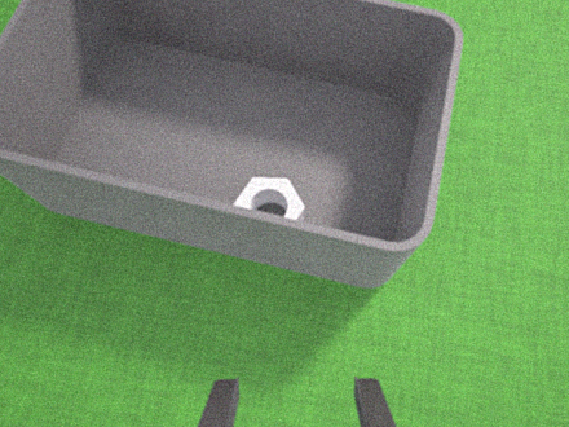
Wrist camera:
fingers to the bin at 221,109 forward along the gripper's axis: 16.2 centimeters
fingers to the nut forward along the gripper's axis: 11.7 centimeters
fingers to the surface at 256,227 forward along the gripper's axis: 6.3 centimeters
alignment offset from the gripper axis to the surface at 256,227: left: 1.7 centimeters; up: 3.4 centimeters
